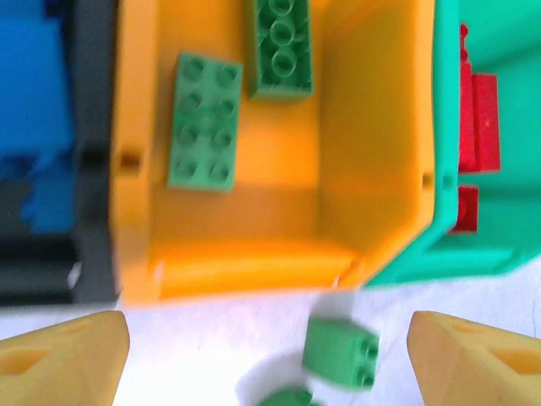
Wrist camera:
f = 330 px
In which direction and by how much should the end effector translate sideways to align with the green slope brick at column 341, row 350?
a) left 4 cm
b) right 4 cm
b) right 4 cm

Find the gripper-frame vertical offset from the pointing axis to the green slope brick at column 341, row 350.
a) up 8 cm
b) down 8 cm
b) down 8 cm

If I'm looking through this camera, how far away is the green slope brick at column 341, row 350?
a) 19 cm
b) 37 cm
a) 19 cm

Give me the fingertip distance to the yellow bin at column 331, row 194.
a) 3 cm
b) 5 cm
c) 11 cm
c) 11 cm

